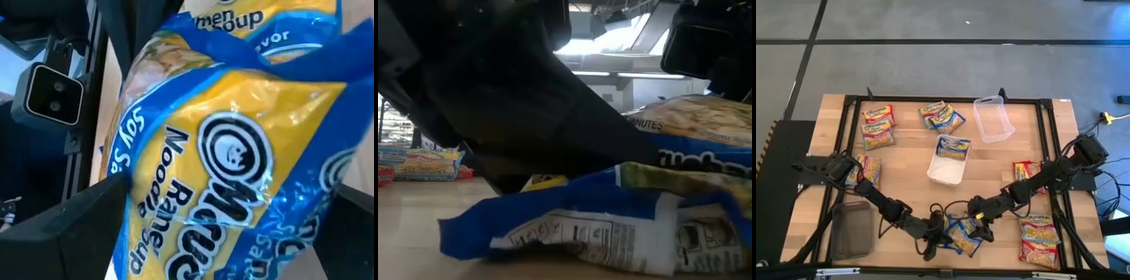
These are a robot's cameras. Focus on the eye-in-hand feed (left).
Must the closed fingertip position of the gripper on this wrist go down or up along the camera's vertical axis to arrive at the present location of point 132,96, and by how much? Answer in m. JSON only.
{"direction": "up", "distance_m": 0.036}

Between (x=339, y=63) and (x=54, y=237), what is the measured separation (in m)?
0.083

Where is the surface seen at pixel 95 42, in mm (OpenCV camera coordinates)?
(-93, -100, 256)

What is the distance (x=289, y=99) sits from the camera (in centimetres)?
6.7

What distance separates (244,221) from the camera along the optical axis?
0.078 metres

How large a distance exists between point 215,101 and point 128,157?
44 millimetres

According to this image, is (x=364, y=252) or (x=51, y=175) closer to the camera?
(x=364, y=252)

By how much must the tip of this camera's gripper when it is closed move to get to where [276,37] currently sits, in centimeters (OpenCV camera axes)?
(3.3, -6.6, 0.7)

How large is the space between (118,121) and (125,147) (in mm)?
12

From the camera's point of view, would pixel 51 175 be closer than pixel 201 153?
No

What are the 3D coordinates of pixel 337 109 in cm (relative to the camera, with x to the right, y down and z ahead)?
(3.9, -0.8, 6.5)

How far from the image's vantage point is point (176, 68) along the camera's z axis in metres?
0.091

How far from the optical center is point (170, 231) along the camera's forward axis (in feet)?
0.289

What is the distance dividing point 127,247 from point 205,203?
4.4 centimetres

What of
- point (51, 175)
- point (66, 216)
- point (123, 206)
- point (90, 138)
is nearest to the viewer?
point (66, 216)

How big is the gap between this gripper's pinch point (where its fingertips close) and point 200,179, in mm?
31

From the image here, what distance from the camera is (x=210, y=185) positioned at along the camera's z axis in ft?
0.258

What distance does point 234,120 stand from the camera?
72mm

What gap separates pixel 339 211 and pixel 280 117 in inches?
1.43

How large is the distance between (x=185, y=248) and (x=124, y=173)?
0.122ft

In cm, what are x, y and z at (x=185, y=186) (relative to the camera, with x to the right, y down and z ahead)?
(0.0, 1.5, 8.2)

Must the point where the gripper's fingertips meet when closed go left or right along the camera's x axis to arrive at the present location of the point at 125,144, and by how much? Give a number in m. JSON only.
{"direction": "left", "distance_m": 0.033}

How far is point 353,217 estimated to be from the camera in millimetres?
71

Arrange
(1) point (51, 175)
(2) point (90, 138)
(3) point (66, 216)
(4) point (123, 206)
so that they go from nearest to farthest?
(3) point (66, 216)
(4) point (123, 206)
(2) point (90, 138)
(1) point (51, 175)

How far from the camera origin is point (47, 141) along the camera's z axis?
649mm

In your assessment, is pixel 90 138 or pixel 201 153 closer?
pixel 201 153

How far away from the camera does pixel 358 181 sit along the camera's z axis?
0.110 meters
